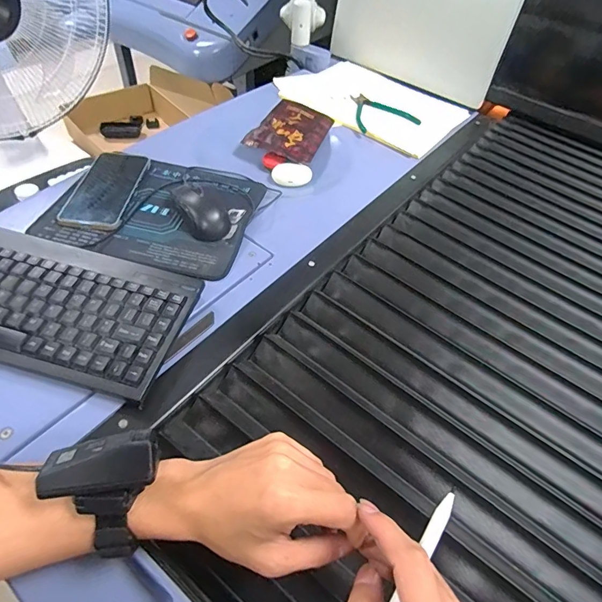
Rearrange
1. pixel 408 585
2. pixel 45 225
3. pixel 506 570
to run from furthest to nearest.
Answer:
pixel 45 225, pixel 506 570, pixel 408 585

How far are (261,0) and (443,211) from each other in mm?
1097

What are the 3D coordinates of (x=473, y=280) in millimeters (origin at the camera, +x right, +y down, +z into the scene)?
(227, -26, 539)

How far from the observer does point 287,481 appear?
26.0cm

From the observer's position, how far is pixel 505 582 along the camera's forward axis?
329 mm

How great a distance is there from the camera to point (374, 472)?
1.235 feet

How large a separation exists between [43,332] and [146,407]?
0.125 m

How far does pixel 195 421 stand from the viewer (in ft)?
1.255

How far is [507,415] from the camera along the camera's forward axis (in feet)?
1.376

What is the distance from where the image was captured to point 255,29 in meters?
1.347

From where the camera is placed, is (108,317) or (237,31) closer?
(108,317)

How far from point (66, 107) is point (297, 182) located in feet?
1.874

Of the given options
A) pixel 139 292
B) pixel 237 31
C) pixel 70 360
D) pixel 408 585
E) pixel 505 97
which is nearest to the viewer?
pixel 408 585

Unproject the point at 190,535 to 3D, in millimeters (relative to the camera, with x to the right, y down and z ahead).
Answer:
(-75, 158, 277)

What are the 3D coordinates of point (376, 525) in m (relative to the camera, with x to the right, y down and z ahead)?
(0.046, 0.134, 0.246)

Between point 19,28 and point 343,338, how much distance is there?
807 millimetres

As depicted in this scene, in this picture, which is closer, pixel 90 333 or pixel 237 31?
pixel 90 333

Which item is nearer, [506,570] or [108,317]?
[506,570]

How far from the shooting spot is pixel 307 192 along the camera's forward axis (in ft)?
2.106

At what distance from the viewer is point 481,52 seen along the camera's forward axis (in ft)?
2.531

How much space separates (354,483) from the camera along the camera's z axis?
36.3cm

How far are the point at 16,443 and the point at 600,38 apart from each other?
1.947m

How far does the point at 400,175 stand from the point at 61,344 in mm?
537
